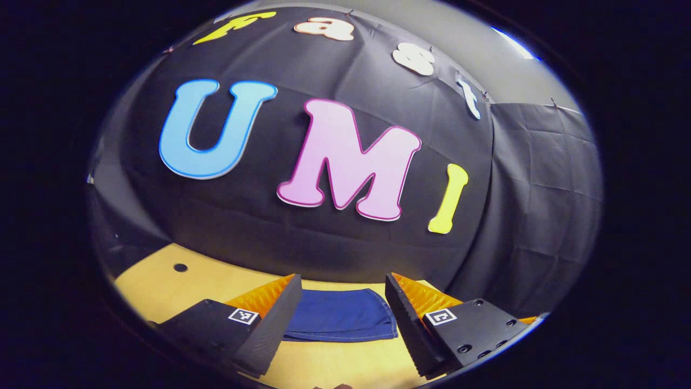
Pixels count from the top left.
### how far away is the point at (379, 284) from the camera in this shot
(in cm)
55 centimetres, roughly.

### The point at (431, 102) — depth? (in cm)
The camera is 44 centimetres from the point at (431, 102).

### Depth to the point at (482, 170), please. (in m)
0.56 metres, roughly.

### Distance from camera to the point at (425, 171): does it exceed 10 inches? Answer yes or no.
yes

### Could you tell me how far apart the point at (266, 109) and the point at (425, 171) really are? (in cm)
Best guess: 47 centimetres.

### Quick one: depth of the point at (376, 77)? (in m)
Maybe 0.38 metres.

